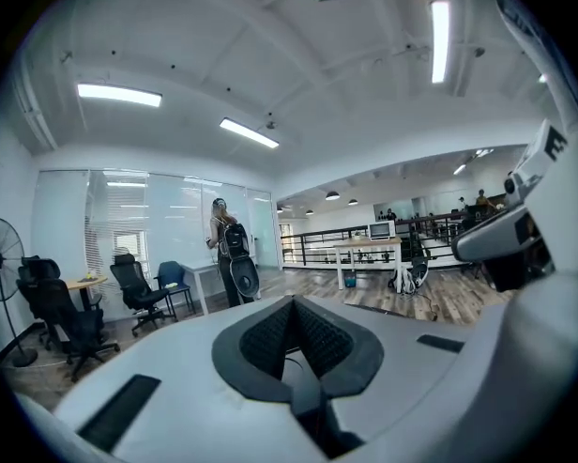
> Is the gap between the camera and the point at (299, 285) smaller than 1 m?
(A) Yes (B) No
B
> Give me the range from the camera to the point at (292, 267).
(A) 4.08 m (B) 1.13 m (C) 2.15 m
A
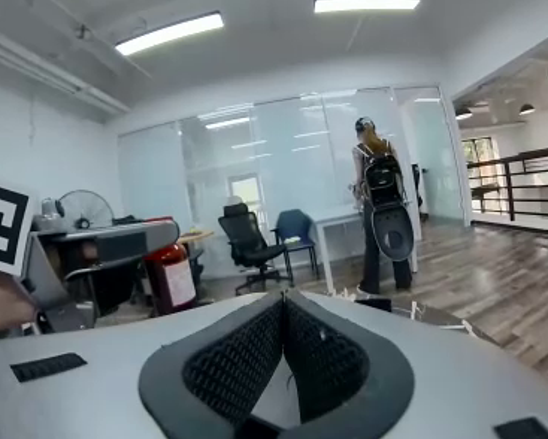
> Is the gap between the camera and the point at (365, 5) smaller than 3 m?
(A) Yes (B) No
A
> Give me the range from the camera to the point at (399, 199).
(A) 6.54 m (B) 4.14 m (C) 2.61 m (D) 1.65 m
D
